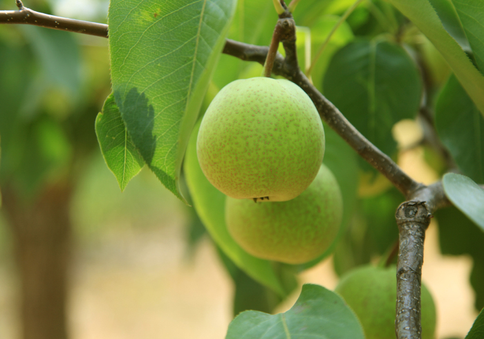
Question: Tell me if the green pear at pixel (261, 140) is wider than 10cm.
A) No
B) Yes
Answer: A

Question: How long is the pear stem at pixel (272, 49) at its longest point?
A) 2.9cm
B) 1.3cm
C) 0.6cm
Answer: A

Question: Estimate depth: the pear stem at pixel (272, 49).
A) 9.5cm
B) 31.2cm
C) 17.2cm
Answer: B

